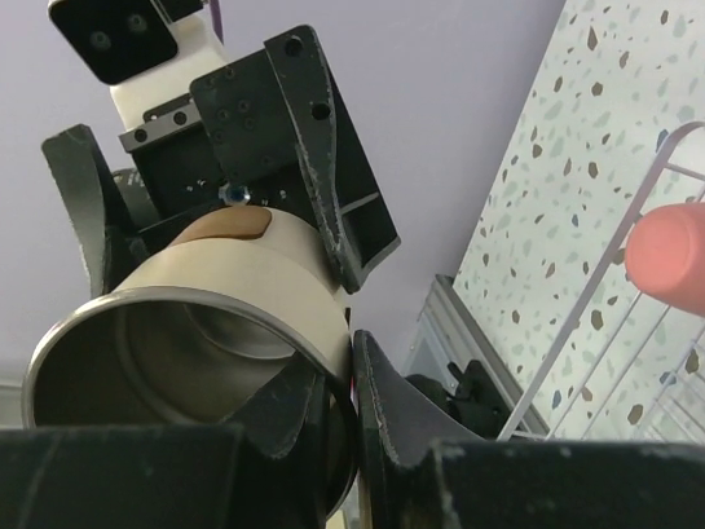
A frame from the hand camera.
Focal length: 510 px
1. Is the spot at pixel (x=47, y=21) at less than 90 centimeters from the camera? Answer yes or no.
Yes.
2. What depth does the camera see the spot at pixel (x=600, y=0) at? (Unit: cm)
Approx. 57.4 centimeters.
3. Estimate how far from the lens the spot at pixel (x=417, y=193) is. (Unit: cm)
Approx. 77.0 centimeters.
